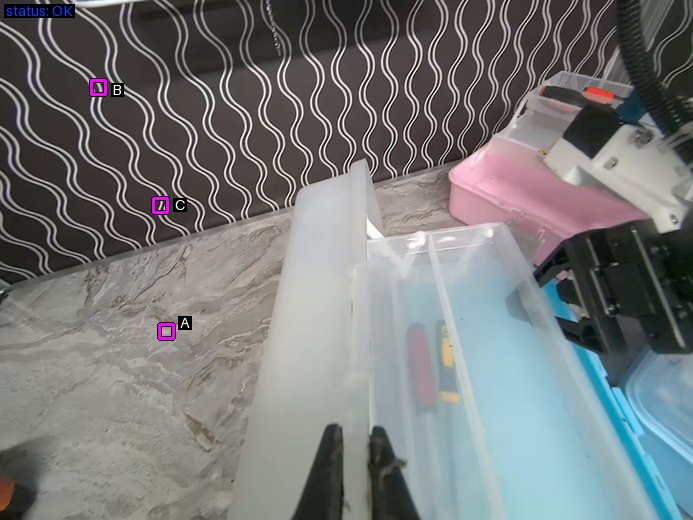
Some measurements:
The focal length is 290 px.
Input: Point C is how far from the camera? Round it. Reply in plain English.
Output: From where the picture was taken, point C is about 49 centimetres away.
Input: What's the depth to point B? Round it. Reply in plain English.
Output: As far as I can tell, point B is 37 centimetres from the camera.
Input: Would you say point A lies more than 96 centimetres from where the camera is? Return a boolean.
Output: False
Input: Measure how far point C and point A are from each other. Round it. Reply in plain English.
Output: Point C and point A sit about 21 centimetres from each other.
